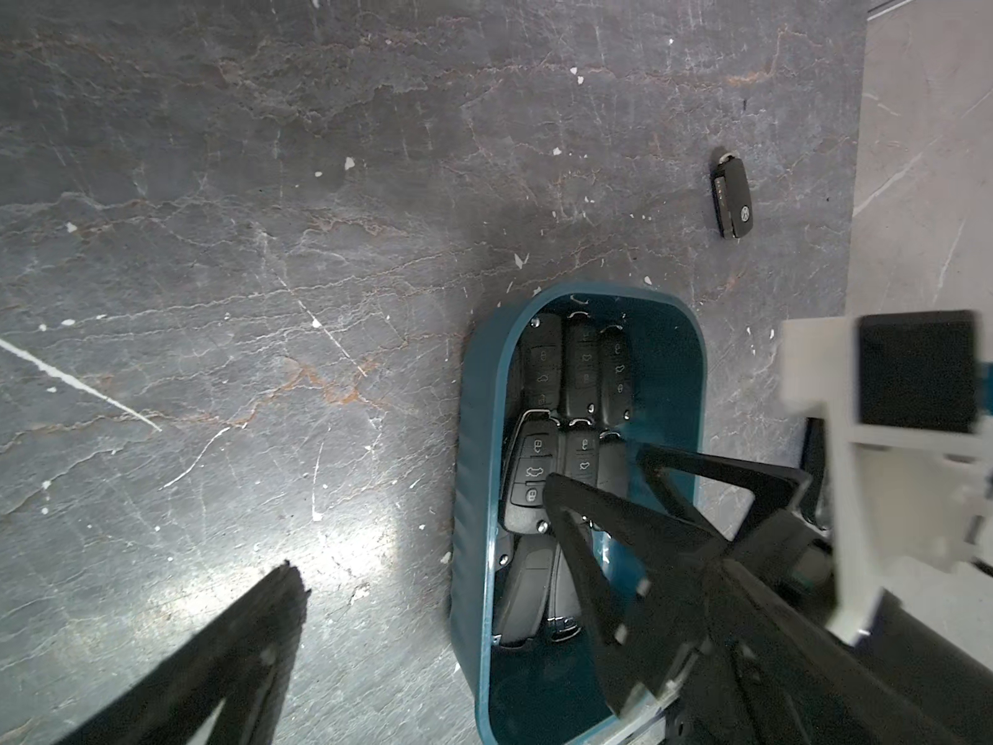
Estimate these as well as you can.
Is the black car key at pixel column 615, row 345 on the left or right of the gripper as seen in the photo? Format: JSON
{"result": "right"}

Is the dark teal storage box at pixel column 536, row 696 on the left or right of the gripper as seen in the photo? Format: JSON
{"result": "right"}

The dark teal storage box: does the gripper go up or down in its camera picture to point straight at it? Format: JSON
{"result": "down"}

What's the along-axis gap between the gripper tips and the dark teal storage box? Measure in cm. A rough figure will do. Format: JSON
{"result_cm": 8}

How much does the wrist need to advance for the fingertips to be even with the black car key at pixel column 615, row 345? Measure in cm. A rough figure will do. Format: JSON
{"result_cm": 21}

